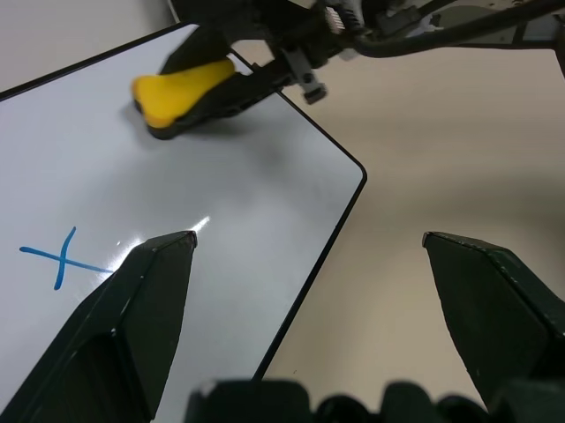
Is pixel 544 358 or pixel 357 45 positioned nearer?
pixel 544 358

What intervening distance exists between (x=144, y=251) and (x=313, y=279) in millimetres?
163

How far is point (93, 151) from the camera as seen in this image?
195 millimetres

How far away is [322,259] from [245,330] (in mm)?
76

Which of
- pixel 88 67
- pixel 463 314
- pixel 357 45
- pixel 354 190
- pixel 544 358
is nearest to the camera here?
pixel 544 358

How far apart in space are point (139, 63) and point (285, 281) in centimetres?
18.3

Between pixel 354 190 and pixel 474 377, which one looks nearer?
pixel 474 377

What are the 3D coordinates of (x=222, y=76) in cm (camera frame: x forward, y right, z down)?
(21.7, -3.7, -8.7)

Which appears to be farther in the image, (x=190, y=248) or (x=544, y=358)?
(x=190, y=248)

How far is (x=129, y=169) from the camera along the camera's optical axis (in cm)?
20.0

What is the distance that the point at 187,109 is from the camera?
21.4cm

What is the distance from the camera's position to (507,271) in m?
0.069

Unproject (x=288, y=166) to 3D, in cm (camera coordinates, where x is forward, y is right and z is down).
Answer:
(26.6, 0.5, -3.6)

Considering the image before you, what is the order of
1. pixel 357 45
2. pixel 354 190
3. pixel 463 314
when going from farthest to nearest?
pixel 354 190, pixel 357 45, pixel 463 314

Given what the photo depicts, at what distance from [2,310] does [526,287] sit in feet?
0.601

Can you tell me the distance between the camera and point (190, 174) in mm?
219

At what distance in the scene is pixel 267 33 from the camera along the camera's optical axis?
184 mm

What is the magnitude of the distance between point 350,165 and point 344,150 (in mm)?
16

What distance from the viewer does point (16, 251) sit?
0.508ft

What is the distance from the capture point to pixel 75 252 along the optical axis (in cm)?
16.6

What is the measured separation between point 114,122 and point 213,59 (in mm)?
72

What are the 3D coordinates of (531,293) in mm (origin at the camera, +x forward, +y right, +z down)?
(64, 47, 15)

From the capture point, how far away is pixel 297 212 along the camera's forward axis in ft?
0.813
